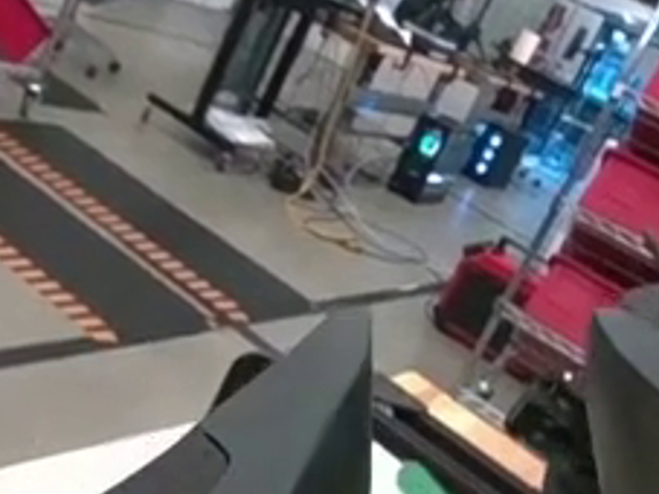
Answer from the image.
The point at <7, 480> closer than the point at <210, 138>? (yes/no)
Yes

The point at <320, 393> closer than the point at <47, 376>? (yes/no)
Yes

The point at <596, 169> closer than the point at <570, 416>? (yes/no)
No

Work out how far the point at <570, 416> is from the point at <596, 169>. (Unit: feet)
6.9

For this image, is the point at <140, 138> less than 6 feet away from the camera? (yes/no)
No

